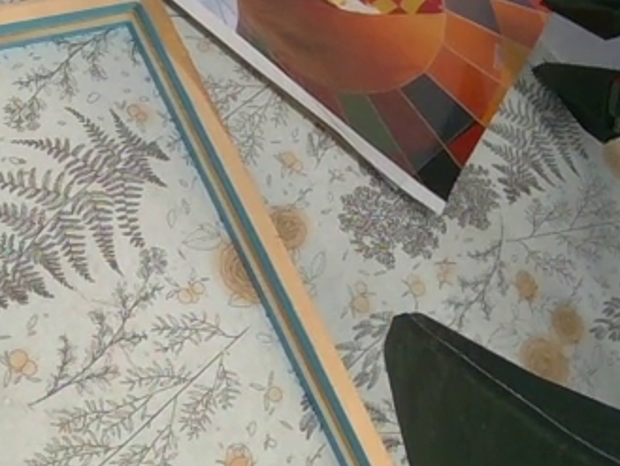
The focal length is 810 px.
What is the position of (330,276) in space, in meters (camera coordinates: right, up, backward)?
(0.011, -0.027, -0.528)

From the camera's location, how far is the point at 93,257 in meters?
0.454

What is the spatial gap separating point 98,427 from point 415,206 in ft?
0.901

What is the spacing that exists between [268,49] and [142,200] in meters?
0.158

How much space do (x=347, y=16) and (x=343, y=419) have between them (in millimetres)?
308

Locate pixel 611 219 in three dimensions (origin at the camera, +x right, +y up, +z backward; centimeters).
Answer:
(22.8, 1.1, -67.5)

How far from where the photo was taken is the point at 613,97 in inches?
25.22

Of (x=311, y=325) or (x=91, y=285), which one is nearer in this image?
(x=91, y=285)

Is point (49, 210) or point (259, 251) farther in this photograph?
point (259, 251)

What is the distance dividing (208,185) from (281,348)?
0.361 ft

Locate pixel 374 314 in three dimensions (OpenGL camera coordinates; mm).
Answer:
(38, -51, -532)

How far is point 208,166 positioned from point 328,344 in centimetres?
13.2

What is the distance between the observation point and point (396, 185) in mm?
583

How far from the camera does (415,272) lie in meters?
0.561

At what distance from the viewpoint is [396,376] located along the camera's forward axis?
0.149 m

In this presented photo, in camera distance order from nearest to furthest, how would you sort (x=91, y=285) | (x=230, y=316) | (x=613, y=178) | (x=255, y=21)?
(x=91, y=285)
(x=230, y=316)
(x=255, y=21)
(x=613, y=178)

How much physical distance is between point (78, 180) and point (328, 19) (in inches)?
9.61

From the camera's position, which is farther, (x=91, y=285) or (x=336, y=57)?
(x=336, y=57)

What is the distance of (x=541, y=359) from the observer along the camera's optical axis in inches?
22.98

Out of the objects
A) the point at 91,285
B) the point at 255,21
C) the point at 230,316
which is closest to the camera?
the point at 91,285

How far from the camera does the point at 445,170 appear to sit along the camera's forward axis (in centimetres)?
60.8

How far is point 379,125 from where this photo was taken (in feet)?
1.949

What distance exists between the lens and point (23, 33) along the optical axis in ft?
1.577
